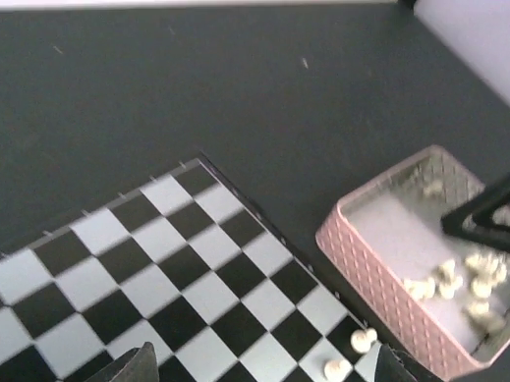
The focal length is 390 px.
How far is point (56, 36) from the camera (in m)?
0.42
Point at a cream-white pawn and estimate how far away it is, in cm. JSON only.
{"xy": [364, 338], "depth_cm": 29.5}
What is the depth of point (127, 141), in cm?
37.0
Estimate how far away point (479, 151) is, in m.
0.51
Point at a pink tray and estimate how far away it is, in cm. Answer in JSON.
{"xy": [380, 235], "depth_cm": 38.3}
